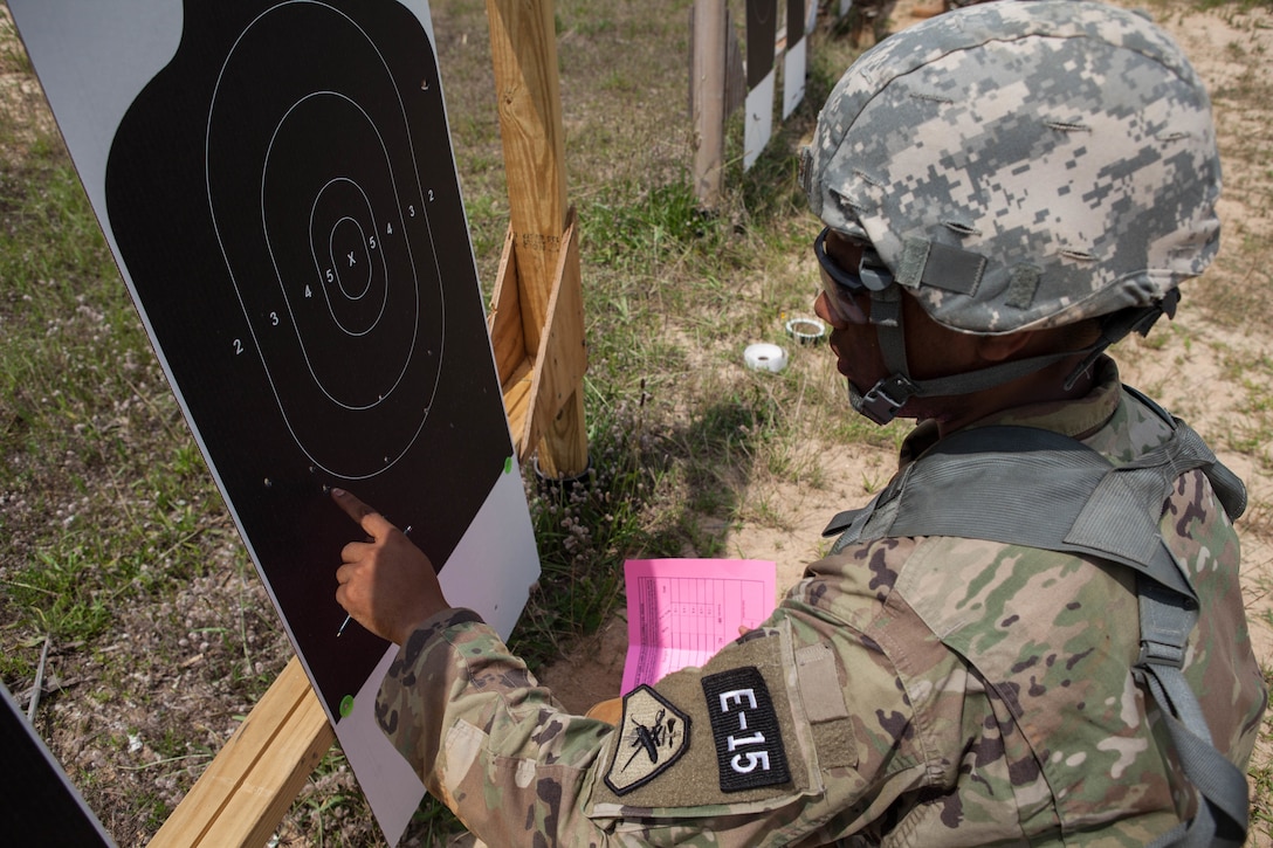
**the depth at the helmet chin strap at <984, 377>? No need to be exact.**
0.68 m

